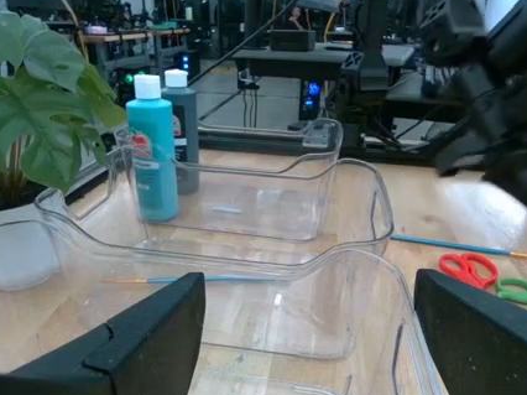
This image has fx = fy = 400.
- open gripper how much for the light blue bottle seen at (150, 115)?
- 45mm
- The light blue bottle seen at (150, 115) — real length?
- 166mm
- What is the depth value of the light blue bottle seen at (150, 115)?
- 432mm
